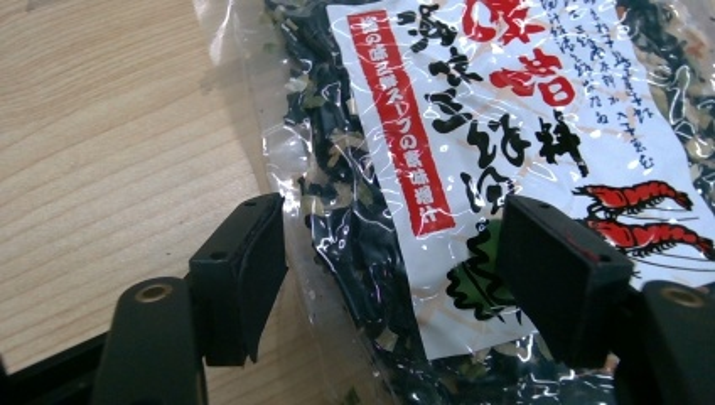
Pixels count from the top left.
The surface at (548, 117) lies at roughly 11.7 cm from the camera.
Seen from the camera, the surface at (117, 32) lies at a depth of 14.0 cm.
Judging by eye, the surface at (64, 46) is 13.7 cm from the camera.
The segment joining the surface at (117, 32) and the surface at (304, 262) has a length of 12.1 cm.
Of the two, the surface at (4, 115) and the surface at (304, 262), the farther is the surface at (4, 115).
The Euclidean distance from the surface at (548, 117) to the surface at (64, 46) measures 17.6 cm.
The camera's distance to the surface at (31, 205) comes out to 12.0 cm.
A straight line from the surface at (4, 115) to the surface at (27, 213) would be 3.9 cm long.
